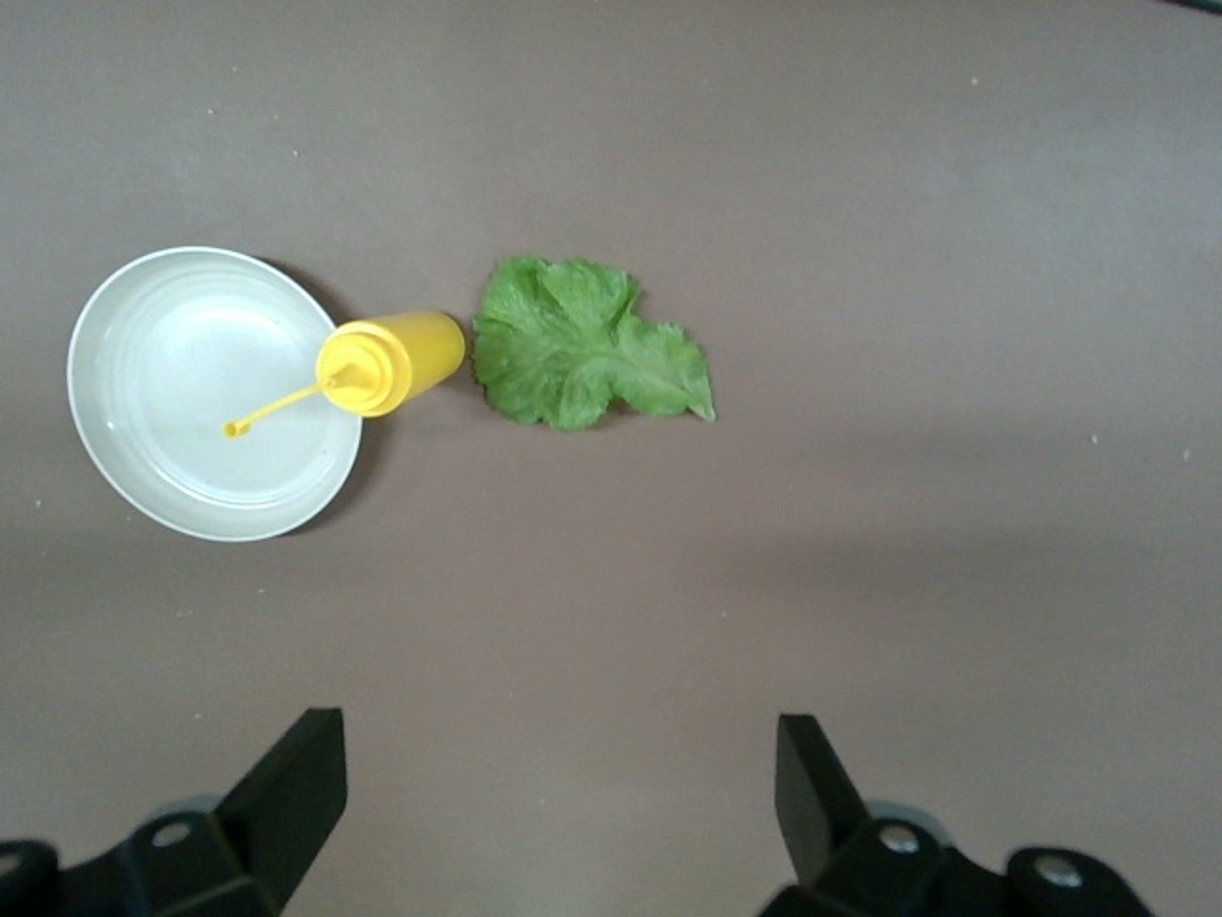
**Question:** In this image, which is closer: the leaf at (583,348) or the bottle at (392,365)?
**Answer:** Depth-wise, of the leaf at (583,348) and the bottle at (392,365), the nearer is the bottle.

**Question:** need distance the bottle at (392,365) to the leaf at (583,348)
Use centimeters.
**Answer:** Measured point to point, the bottle at (392,365) and the leaf at (583,348) are 16.0 cm apart.

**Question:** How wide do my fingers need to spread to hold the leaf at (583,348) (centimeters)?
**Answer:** Side to side, the width of the leaf at (583,348) is about 10.3 cm.

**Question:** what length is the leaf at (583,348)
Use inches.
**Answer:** Lengthwise, the leaf at (583,348) comes in at around 5.8 in.

